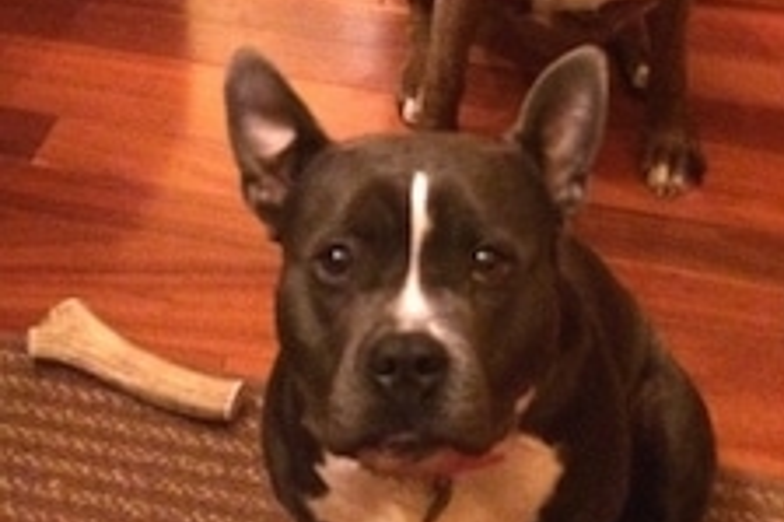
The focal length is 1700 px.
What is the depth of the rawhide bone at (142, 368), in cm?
183.3
